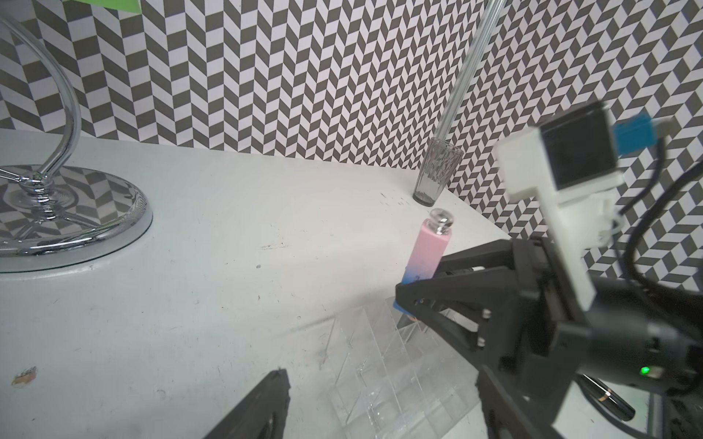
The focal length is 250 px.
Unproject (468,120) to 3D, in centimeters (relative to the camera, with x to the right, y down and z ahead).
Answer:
(30.8, -33.8, 77.8)

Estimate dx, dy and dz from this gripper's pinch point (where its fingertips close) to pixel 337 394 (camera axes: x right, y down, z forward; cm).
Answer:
(-3.0, 8.2, 12.0)

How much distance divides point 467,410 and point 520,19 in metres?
0.849

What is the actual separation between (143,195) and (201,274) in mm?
138

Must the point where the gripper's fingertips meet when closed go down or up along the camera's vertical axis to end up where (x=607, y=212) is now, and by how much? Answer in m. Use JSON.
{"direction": "up", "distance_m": 0.061}

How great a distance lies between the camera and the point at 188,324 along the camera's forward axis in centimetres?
22.1

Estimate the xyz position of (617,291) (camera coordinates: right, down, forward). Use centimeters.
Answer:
(13.4, 2.9, 13.4)

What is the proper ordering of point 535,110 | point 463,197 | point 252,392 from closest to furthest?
point 252,392
point 535,110
point 463,197

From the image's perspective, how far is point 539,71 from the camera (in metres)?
0.624

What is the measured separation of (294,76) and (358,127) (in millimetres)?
202

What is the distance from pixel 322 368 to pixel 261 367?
0.176 feet

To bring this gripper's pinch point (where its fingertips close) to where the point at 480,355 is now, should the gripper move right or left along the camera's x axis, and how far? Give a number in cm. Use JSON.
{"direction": "right", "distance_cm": 6.8}

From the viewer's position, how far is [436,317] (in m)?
0.175

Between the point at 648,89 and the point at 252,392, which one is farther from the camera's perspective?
the point at 648,89

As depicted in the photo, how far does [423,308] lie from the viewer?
0.179 m

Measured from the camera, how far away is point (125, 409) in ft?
0.546

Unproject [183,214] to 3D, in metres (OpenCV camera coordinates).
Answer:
(-0.251, -0.024, 0.326)

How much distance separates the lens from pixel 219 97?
0.463m

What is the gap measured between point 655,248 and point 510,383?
62.1 cm

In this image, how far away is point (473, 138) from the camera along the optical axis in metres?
0.772

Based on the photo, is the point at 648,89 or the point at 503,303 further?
the point at 648,89

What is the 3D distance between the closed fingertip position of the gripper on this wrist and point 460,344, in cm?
9.4

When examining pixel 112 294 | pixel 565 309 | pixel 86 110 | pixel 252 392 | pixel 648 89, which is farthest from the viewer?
pixel 648 89

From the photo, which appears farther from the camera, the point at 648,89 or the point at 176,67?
the point at 648,89

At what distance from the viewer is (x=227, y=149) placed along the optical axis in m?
0.516

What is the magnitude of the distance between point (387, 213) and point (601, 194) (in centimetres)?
42.1

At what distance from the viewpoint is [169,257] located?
0.269m
